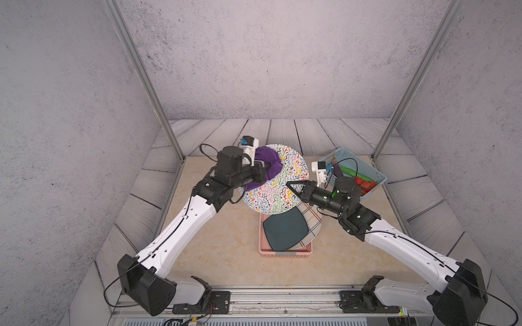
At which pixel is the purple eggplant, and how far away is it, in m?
(336, 171), 1.142 m
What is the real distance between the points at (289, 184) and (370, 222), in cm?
26.3
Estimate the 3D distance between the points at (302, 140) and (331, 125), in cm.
17.9
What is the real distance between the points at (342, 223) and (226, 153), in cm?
37.1
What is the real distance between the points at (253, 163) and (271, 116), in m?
0.522
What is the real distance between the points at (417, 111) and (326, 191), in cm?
66.9
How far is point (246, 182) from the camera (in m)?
0.610
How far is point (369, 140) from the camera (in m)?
1.194
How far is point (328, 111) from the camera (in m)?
1.042
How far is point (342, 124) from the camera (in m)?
1.103
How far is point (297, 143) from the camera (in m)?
1.197
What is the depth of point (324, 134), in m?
1.156
